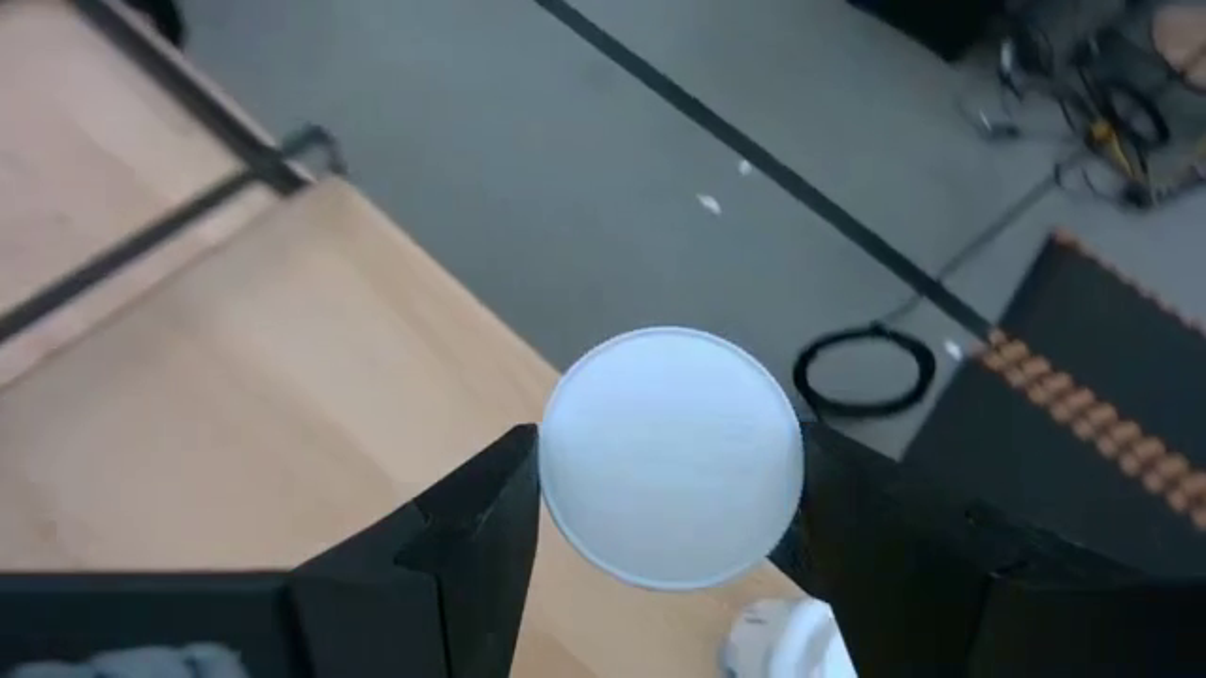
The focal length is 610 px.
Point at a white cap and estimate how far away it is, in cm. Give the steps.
Location: (671, 443)
Opposite edges: (670, 328), (670, 588)
Size in the image = 588 - 328 = 260 px
True size: about 4.4 cm
Depth = focal length * true size / size in the image = 610 * 4.4 / 260 = 10.3 cm
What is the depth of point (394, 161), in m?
1.509
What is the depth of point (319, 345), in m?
0.291
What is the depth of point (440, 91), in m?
1.615
